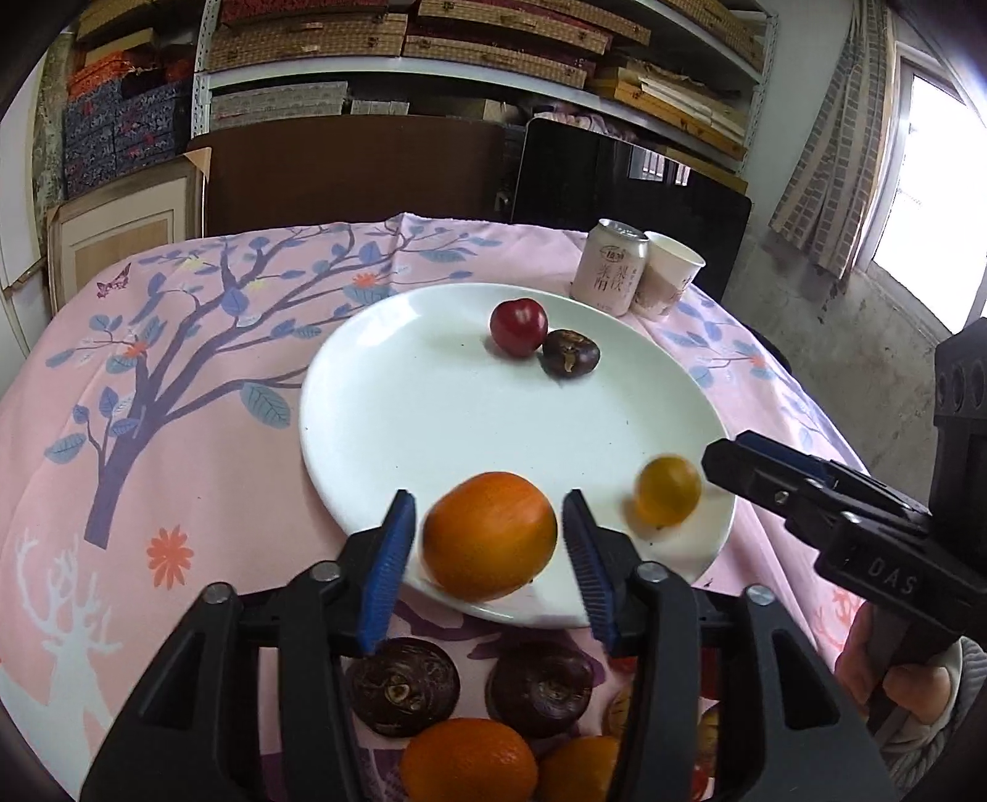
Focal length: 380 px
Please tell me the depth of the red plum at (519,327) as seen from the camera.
It's about 25.8 centimetres away.

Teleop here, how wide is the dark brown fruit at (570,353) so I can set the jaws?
4.2 centimetres

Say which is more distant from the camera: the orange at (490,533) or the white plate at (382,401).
My answer is the white plate.

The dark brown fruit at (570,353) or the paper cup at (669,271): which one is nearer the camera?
Going with the dark brown fruit.

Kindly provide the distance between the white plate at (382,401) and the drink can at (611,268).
25.1 centimetres

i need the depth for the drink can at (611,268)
33.5 centimetres.

